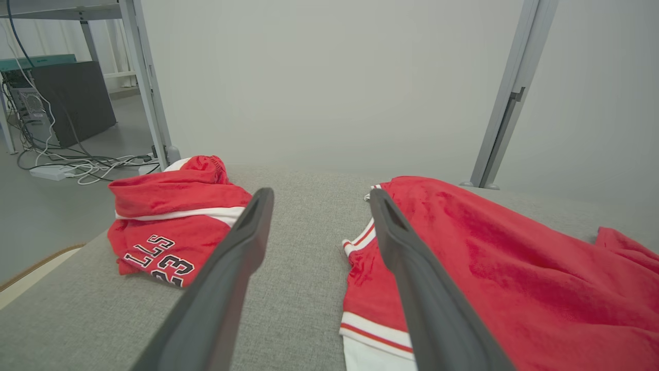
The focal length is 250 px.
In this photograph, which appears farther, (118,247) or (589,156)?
(589,156)

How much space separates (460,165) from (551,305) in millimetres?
543

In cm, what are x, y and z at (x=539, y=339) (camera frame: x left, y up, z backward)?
(-15.6, -11.8, -17.8)

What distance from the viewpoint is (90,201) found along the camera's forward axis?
104.9 cm

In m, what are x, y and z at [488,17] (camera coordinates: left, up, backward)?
(-0.358, 0.362, -0.544)

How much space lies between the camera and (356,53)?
0.634 metres

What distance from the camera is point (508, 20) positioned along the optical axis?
0.538 m

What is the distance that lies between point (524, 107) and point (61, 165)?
201.6 centimetres

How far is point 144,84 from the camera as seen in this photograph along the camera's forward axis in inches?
32.89

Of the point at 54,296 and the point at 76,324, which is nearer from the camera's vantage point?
the point at 76,324

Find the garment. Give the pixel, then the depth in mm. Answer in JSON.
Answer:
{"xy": [504, 268], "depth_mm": 239}

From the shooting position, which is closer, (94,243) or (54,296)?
(54,296)

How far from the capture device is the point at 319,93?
2.287 feet

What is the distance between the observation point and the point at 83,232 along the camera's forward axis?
0.886 metres

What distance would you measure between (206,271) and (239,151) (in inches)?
32.57

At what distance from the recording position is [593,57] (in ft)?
1.729

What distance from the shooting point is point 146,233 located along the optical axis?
0.247 metres

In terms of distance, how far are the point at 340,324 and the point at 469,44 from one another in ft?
2.144
